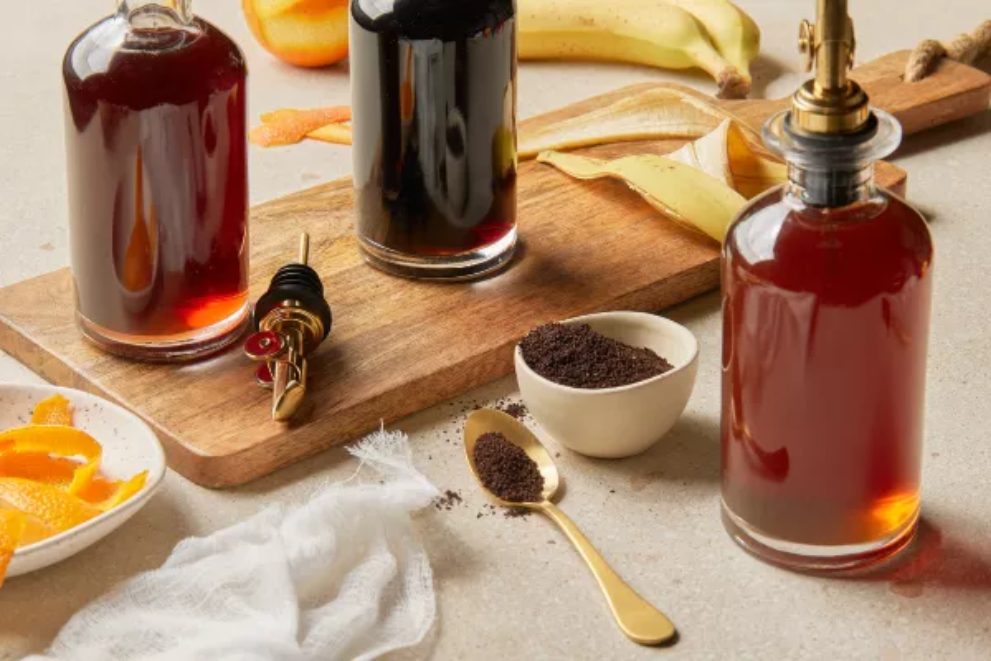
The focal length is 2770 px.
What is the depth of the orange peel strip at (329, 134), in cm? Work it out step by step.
Edges: (307, 134), (351, 134)
True size parallel to the image plane ≈ 2.2 cm
Size in the image = 351 − 307 = 44 px
Distance from the camera = focal length × true size / size in the image = 2770 × 2.2 / 44 = 138.5 cm
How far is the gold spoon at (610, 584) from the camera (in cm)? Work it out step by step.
Edges: (473, 410), (643, 645)
True size parallel to the image plane ≈ 10.6 cm
Size in the image = √((643 − 473)² + (645 − 410)²) = 290 px
Distance from the camera = focal length × true size / size in the image = 2770 × 10.6 / 290 = 101.2 cm
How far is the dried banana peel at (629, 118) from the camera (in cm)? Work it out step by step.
Edges: (519, 139), (757, 133)
True size parallel to the image plane ≈ 11.4 cm
Size in the image = √((757 − 519)² + (139 − 133)²) = 238 px
Distance from the camera = focal length × true size / size in the image = 2770 × 11.4 / 238 = 132.7 cm
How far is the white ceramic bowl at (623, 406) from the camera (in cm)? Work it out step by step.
Edges: (515, 373), (697, 373)
True size parallel to the image plane ≈ 6.9 cm
Size in the image = 697 − 515 = 182 px
Distance from the camera = focal length × true size / size in the image = 2770 × 6.9 / 182 = 105.0 cm
